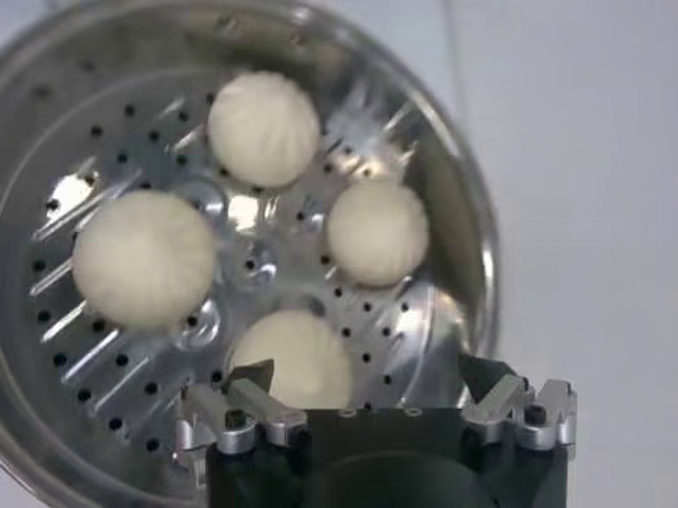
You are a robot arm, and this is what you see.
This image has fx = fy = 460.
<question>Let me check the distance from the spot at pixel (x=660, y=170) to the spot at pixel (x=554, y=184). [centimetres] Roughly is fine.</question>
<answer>10 centimetres</answer>
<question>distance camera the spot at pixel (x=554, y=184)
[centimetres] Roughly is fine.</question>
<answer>48 centimetres</answer>
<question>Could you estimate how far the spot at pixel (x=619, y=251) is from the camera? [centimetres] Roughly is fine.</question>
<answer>44 centimetres</answer>
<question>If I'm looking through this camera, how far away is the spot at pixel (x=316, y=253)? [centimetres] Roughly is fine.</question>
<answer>32 centimetres</answer>
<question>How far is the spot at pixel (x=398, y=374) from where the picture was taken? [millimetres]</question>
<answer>323 millimetres</answer>
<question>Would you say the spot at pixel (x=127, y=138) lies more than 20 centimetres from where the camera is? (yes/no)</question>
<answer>yes</answer>
